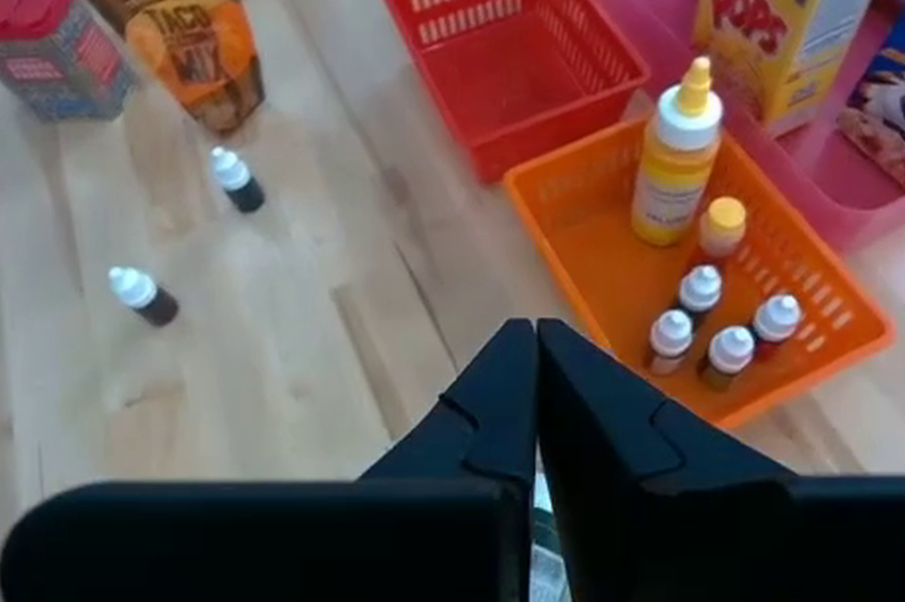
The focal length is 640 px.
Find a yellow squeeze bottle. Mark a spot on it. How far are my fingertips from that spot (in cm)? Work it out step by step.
Where the fingertips would meet: at (545, 353), depth ~ 10.9 cm
Yellow squeeze bottle: at (680, 152), depth ~ 28.5 cm
Ahead = object depth - fingertip depth = 28.5 - 10.9 = 17.6 cm
Right of the fingertips ~ 7.7 cm
Down from the fingertips ~ -5.9 cm
Distance = sqrt(ahead**2 + right**2 + down**2) = sqrt(17.6**2 + 7.7**2 + (-5.9)**2) = 20.1 cm
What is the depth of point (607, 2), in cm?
38.9
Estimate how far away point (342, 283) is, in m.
0.36
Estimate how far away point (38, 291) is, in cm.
37.7
